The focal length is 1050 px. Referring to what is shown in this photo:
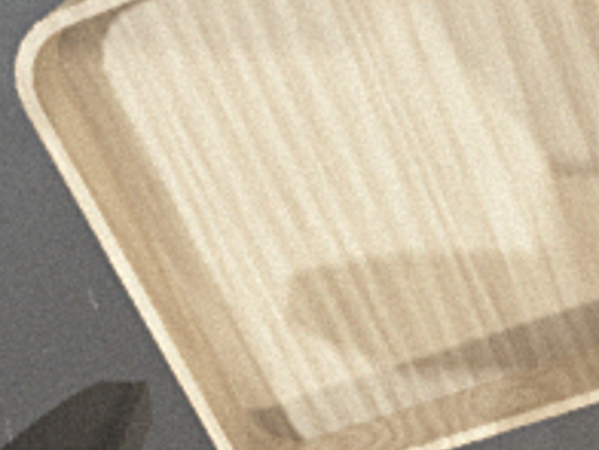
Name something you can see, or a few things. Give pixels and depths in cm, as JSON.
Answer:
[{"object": "tray", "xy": [380, 166], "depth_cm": 17.2}]

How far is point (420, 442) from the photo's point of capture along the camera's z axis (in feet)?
0.595

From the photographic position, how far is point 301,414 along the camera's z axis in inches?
7.68

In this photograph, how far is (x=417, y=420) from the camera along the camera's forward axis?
7.37 inches

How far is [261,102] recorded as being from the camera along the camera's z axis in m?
0.169
